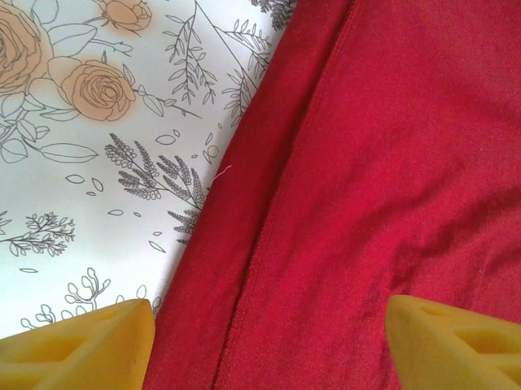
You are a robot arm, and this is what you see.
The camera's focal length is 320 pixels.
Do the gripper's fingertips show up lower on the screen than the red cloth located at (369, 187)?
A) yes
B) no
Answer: A
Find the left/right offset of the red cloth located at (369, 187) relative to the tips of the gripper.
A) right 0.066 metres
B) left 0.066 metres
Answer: A
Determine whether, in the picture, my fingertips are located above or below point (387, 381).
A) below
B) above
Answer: B
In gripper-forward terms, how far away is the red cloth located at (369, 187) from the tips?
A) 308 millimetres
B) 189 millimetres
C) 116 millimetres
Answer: C
